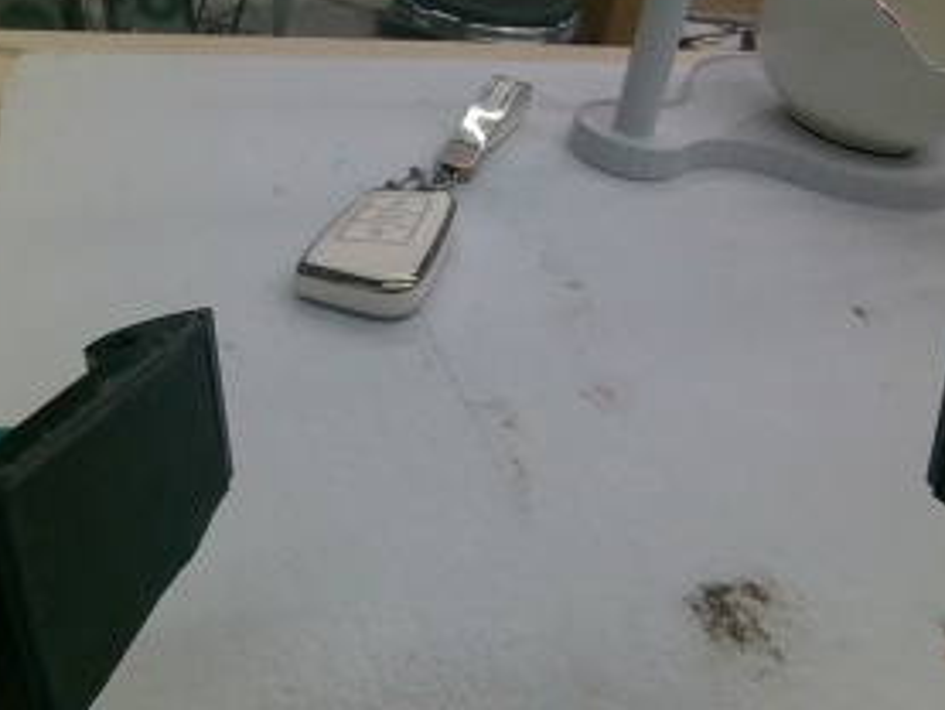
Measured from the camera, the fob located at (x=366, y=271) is 23.3 cm away.
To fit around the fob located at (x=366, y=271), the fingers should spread 3.9 cm.
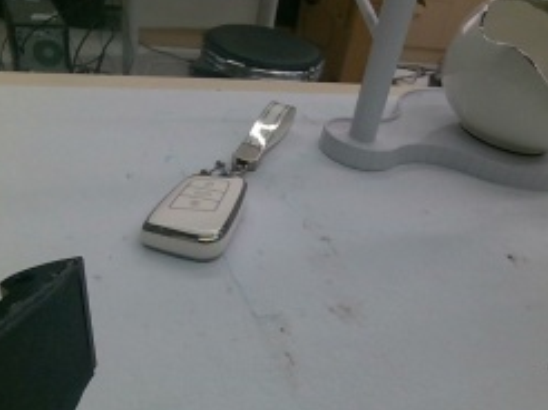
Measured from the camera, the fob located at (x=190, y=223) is 23.4 cm away.
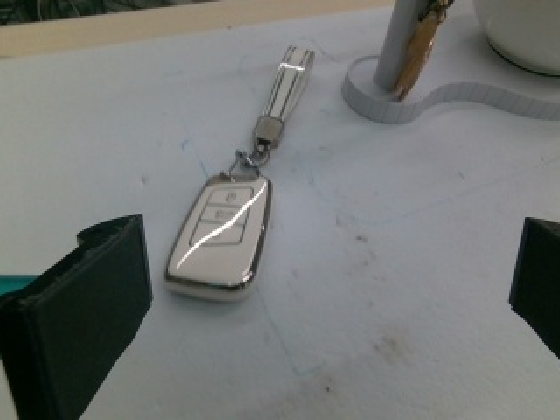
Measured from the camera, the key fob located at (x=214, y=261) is 16.7 cm away.
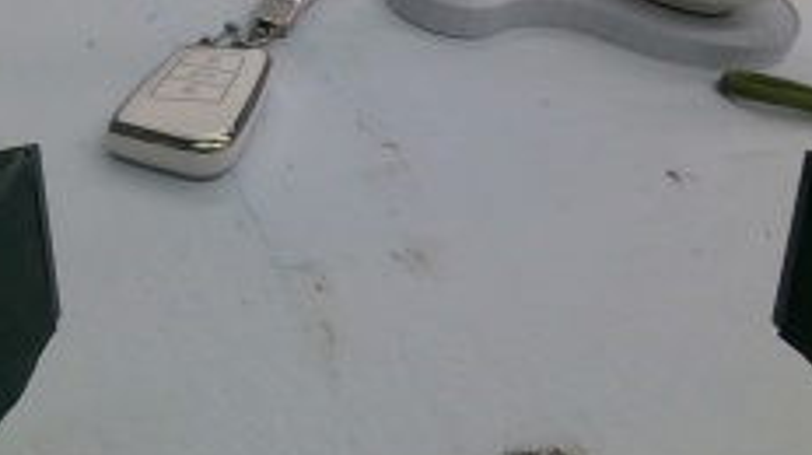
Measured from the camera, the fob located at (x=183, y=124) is 24.0 cm away.
